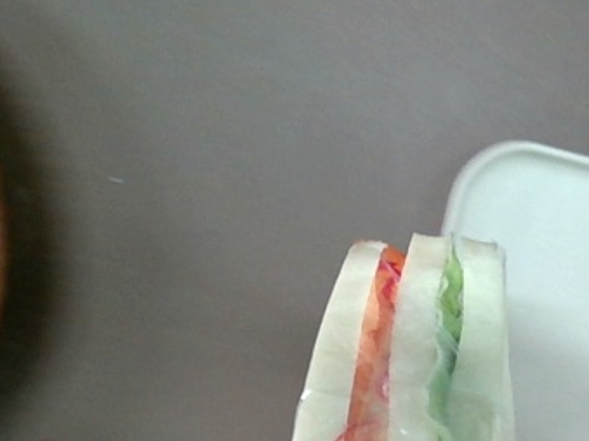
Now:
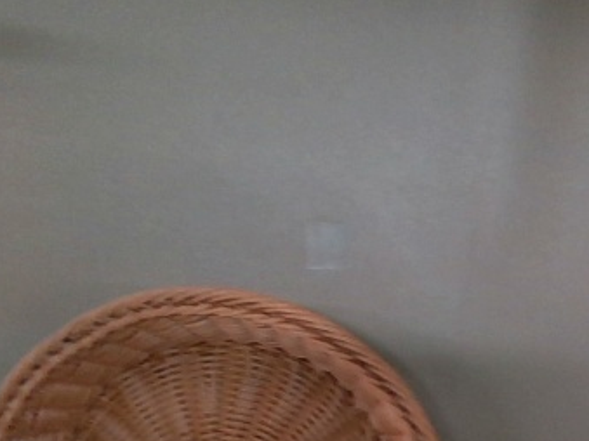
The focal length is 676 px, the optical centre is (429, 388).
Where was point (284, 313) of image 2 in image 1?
out of view
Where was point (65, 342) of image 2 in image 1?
out of view
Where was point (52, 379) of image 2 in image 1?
out of view
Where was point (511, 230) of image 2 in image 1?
out of view
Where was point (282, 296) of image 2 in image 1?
out of view
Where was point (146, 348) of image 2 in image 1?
out of view
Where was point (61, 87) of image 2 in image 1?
out of view
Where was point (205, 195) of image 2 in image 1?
out of view
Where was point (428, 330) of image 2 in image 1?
out of view
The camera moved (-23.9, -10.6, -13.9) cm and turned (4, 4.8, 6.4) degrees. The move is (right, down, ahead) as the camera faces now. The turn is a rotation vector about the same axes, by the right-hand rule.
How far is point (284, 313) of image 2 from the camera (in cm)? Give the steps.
Same point in image 1: out of view, so can't triangulate
Estimated depth ≈ 39.2 cm
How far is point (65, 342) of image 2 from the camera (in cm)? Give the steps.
Same point in image 1: out of view, so can't triangulate
Estimated depth ≈ 39.0 cm
